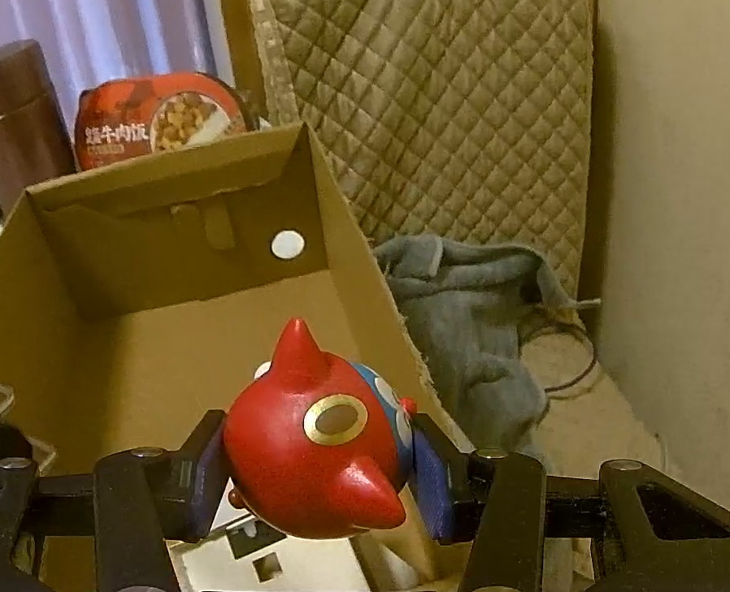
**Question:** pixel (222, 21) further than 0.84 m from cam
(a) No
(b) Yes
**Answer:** (a)

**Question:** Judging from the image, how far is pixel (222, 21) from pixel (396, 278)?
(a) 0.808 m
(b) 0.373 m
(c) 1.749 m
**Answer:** (b)

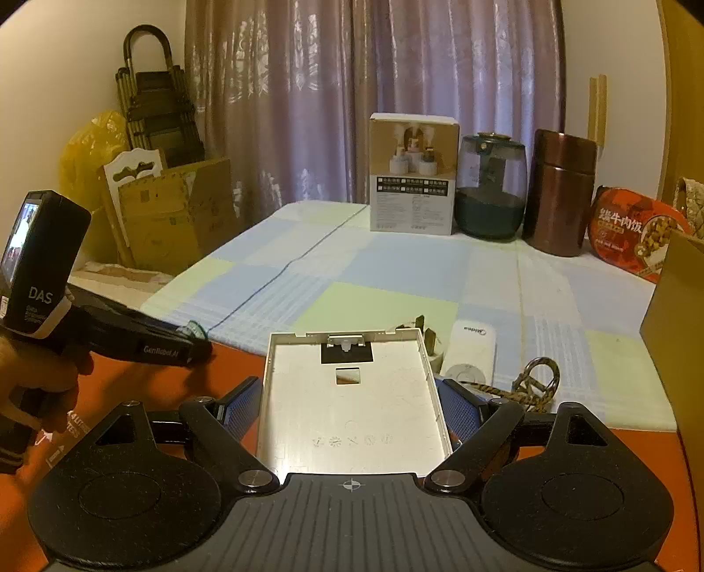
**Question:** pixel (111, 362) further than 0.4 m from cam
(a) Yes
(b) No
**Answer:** (b)

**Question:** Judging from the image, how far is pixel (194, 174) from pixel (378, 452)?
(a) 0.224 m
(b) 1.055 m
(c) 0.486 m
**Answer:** (b)

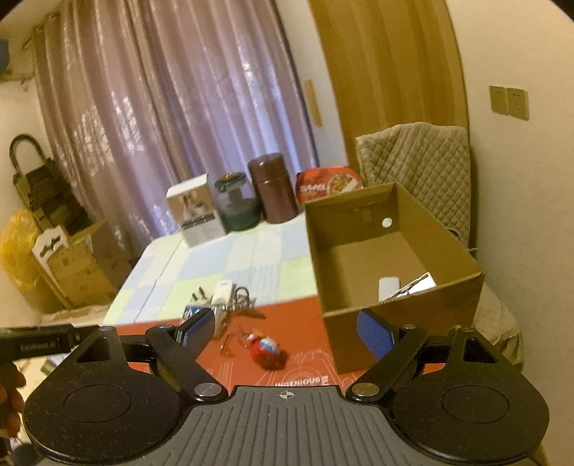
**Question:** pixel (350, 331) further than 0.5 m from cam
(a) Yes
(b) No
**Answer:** (b)

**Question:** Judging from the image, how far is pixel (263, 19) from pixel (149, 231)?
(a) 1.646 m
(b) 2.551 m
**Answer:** (a)

